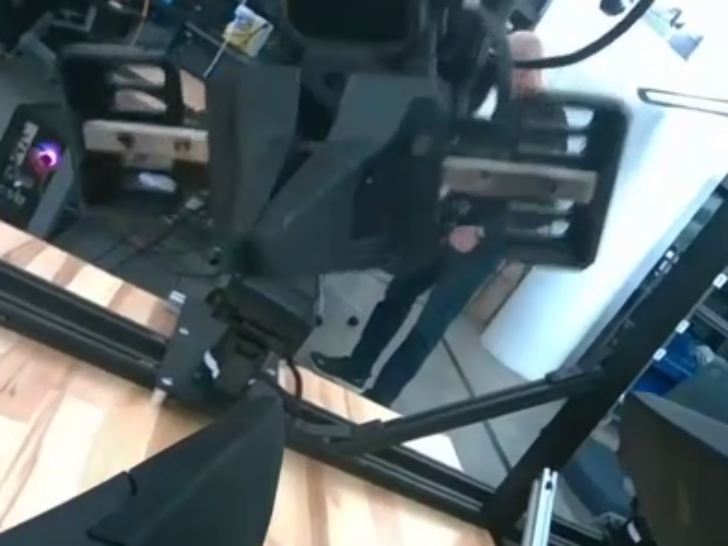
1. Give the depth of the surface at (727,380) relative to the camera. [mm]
2192 mm
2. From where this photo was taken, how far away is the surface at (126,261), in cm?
211.7 cm
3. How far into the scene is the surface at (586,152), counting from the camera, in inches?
7.6 in
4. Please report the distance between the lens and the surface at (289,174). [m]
0.169 m
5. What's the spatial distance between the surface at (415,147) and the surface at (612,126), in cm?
6.3 cm
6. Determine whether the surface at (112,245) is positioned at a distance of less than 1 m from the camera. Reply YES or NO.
NO
